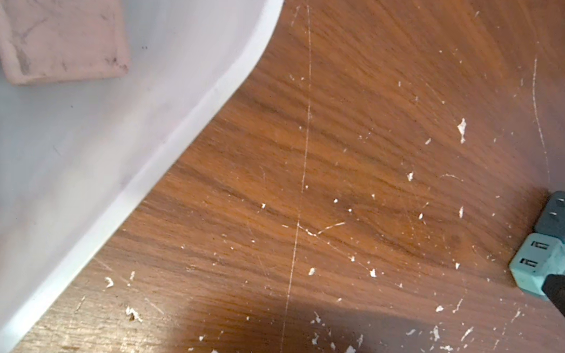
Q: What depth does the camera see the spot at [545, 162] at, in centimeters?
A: Estimated at 36.4 centimeters.
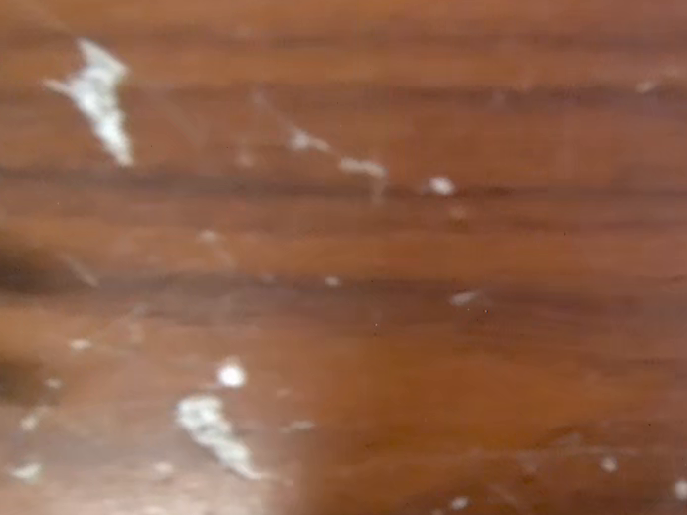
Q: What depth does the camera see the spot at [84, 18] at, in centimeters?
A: Estimated at 8.4 centimeters.
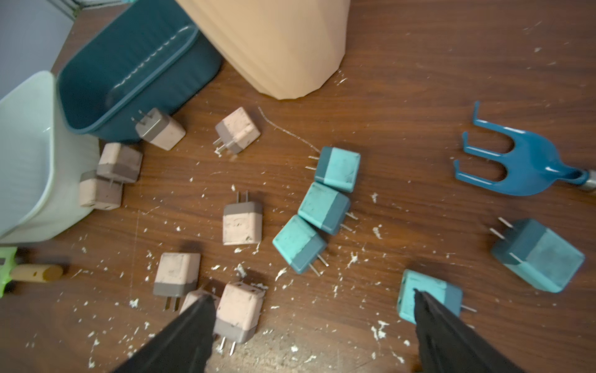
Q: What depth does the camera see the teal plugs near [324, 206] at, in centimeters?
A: Estimated at 22.6 centimeters.
